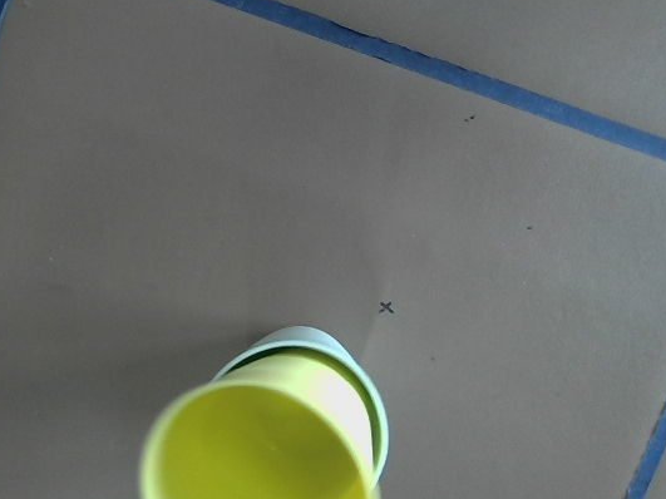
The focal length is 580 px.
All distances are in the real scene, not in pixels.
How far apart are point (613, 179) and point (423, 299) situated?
0.115 meters

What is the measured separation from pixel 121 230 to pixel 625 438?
0.958 ft

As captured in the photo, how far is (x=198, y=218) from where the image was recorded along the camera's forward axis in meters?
0.298

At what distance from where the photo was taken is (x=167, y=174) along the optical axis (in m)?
0.295

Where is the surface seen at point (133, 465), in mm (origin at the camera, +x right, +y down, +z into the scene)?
(-109, 118, 313)

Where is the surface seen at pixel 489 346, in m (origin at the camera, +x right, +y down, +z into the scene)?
(0.083, 0.052, 0.312)

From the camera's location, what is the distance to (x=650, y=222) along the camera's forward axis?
0.307 metres

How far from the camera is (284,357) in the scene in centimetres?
23.6

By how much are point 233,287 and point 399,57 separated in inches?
5.71

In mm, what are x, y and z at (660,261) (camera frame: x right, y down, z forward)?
(171, 6, 309)

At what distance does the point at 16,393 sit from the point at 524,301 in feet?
0.904

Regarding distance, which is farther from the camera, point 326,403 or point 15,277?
point 15,277

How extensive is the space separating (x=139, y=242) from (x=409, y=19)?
17.8 centimetres

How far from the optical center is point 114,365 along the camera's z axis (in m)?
0.306

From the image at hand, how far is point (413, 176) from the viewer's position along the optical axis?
299 millimetres

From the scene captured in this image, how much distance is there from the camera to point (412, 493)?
0.321 m

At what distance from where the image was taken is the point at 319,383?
218 mm

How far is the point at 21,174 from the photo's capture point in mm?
293

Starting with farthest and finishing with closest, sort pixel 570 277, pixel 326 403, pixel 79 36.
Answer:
1. pixel 570 277
2. pixel 79 36
3. pixel 326 403

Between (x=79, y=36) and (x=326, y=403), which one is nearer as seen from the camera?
(x=326, y=403)

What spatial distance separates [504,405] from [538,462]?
3.8 centimetres

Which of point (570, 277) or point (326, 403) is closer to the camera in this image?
point (326, 403)

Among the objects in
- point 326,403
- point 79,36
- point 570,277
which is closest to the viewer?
point 326,403
